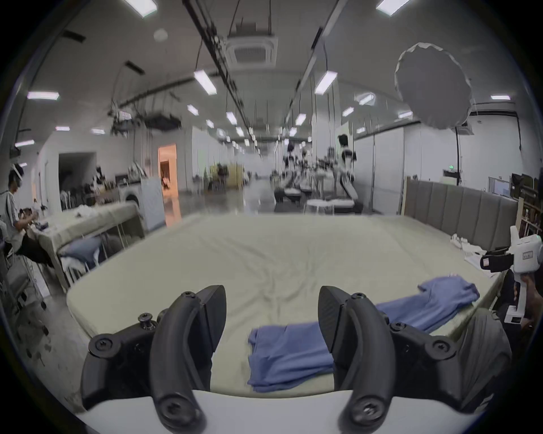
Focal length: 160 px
From where the picture was taken, the spot at (x=171, y=236) is about 0.76 meters away.
From where the picture was taken, the spot at (x=257, y=130) is about 7.80 meters away.
From where the picture was taken, the spot at (x=161, y=301) is about 0.32 meters away.
From where the picture was taken, the spot at (x=319, y=102) is about 5.28 meters away.
From where the picture was taken, the spot at (x=207, y=103) is about 6.36 meters away.
From where the picture was taken, the spot at (x=371, y=167) is about 3.24 meters away.
From the lens, the spot at (x=269, y=186) is about 7.81 meters away.
From the spot at (x=171, y=236) to the spot at (x=257, y=130) it is 8.54 meters.
